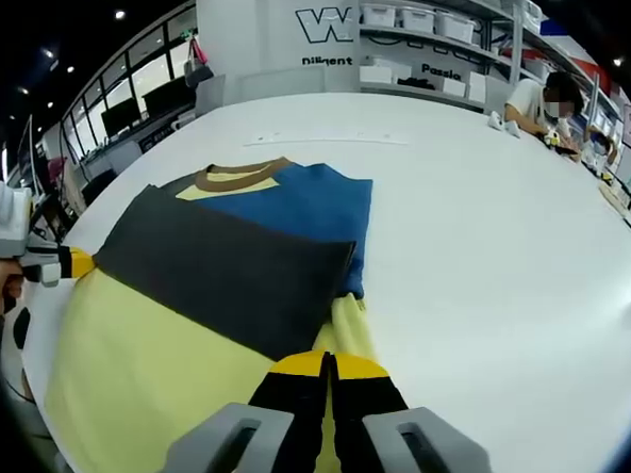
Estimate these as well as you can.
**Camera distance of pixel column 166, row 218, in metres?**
0.221m

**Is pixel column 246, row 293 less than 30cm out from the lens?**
Yes

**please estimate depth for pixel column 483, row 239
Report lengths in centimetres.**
16.9cm

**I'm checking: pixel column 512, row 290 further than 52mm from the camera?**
Yes

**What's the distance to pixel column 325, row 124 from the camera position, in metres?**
0.425m

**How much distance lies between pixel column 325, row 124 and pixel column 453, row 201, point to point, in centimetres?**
31.8cm

